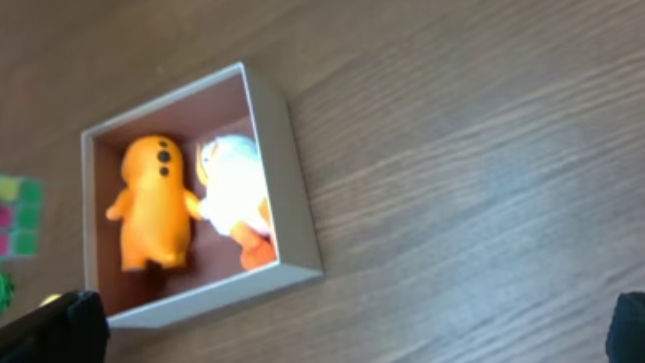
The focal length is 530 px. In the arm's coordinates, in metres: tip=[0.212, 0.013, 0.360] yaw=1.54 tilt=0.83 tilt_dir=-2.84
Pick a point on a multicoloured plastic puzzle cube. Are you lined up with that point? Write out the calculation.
Multicoloured plastic puzzle cube: at (0, 238)
Where the gripper would land if it went straight down: (503, 323)
Gap right in the picture ≈ -0.308 m
Gap up in the picture ≈ 0.049 m
Picture right, in the arm's axes = (cos(yaw), sin(yaw)) = (cos(1.54), sin(1.54)) = (0.031, 1.000)
Picture up, in the arm's axes = (-sin(yaw), cos(yaw)) = (-1.000, 0.031)
Move = gap right * picture right + gap up * picture up = -0.308 * (0.031, 1.000) + 0.049 * (-1.000, 0.031) = (-0.059, -0.306) m
Goal = tip + move = (0.212, 0.013) + (-0.059, -0.306) = (0.153, -0.293) m
Length of the move = sqrt((-0.059)^2 + (-0.306)^2) = 0.312 m
Lined up (within 0.02 m)? 0.312 >= 0.02, so no
